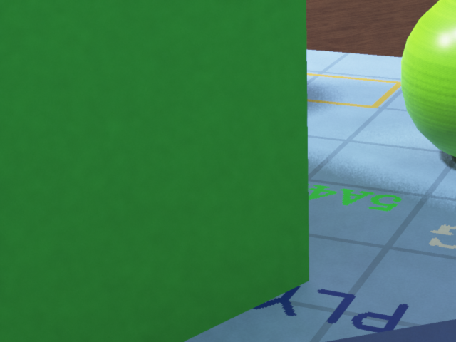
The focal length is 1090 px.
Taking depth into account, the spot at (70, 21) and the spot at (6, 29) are 1.8 cm apart.
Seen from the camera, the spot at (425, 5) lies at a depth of 363.4 cm.
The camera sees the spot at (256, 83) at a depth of 31.1 cm.
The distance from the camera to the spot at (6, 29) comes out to 25.0 cm.
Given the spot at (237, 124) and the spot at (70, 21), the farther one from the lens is the spot at (237, 124).
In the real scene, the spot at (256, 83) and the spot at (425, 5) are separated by 342.7 cm, point to point.
